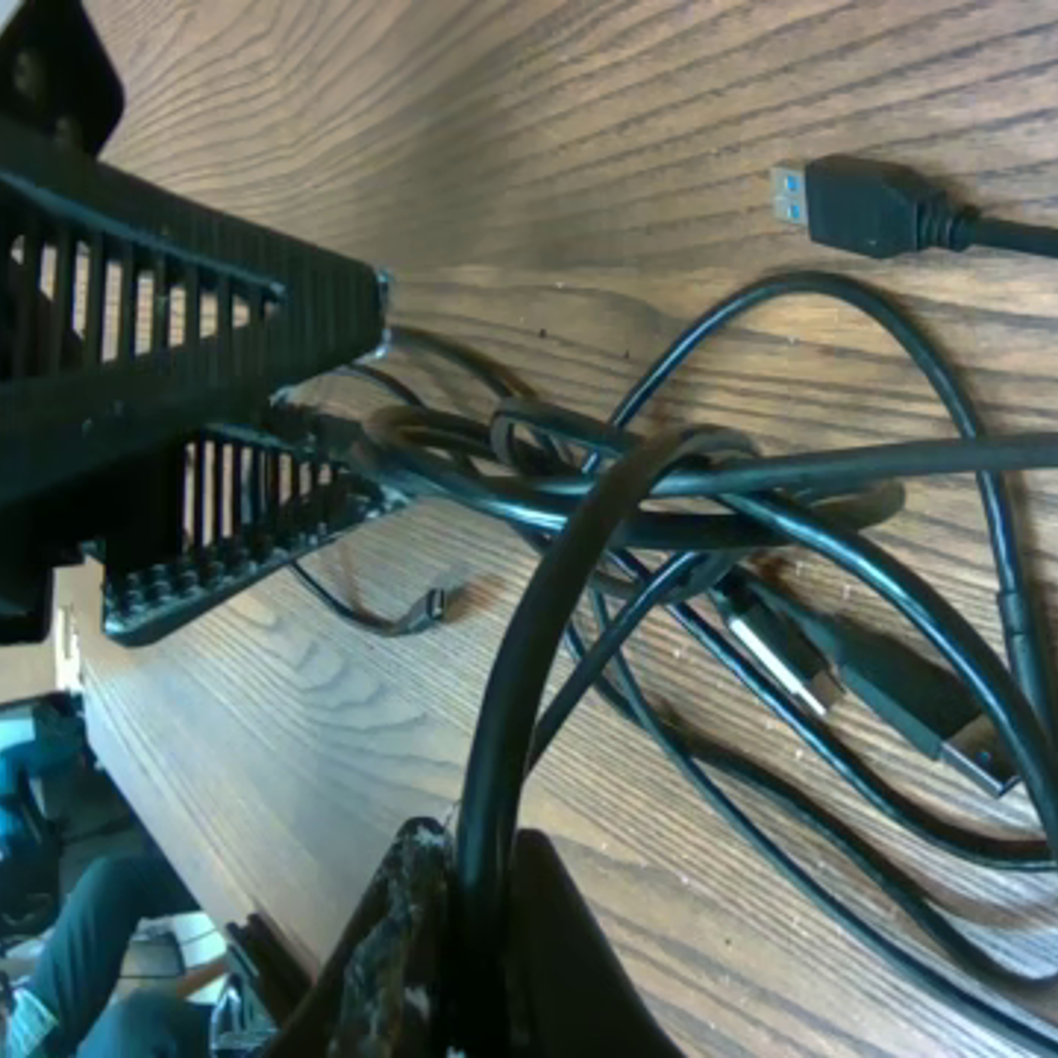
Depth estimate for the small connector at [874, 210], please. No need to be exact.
Its depth is about 17 cm.
